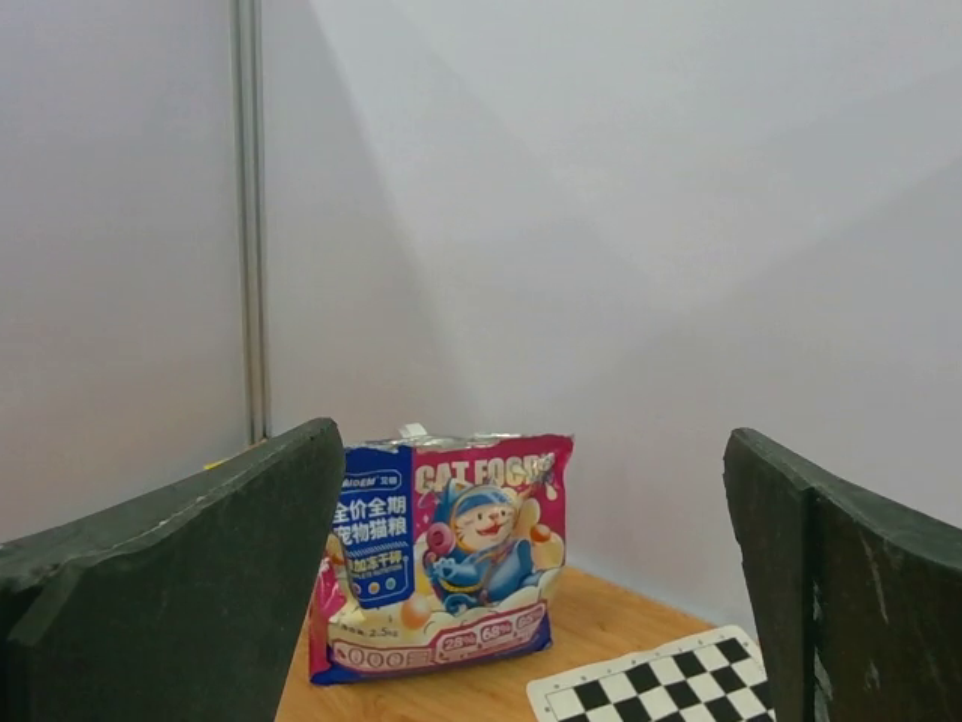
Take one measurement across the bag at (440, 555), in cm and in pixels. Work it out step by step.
Actual span ≈ 27.3 cm
Opposite edges: (440, 438), (440, 667)
Apparent span = 667 - 438 = 229 px
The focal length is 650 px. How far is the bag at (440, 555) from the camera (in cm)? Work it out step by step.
Depth = focal length · actual span / apparent span = 650 · 27.3 / 229 = 77.5 cm
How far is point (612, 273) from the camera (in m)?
0.860
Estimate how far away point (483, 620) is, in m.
0.751
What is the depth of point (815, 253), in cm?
75.3
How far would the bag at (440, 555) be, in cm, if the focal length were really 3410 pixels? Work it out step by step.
Depth = focal length · actual span / apparent span = 3410 · 27.3 / 229 = 406.5 cm
